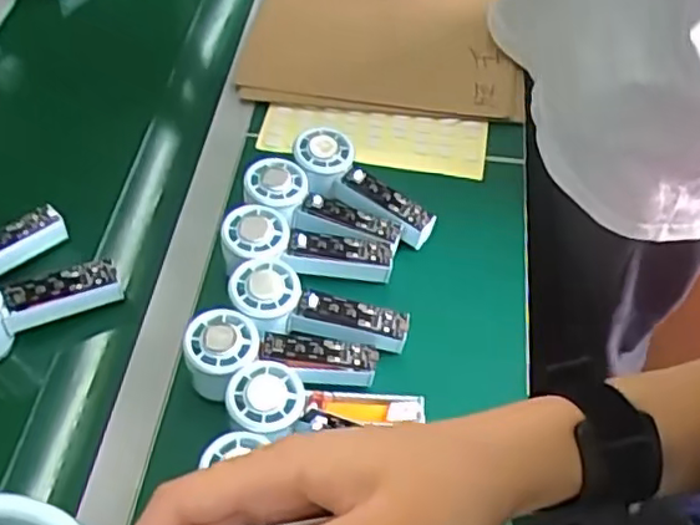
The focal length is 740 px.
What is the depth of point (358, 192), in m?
0.671
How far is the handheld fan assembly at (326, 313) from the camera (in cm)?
60.8
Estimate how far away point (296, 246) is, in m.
0.628
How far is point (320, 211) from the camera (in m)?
0.658
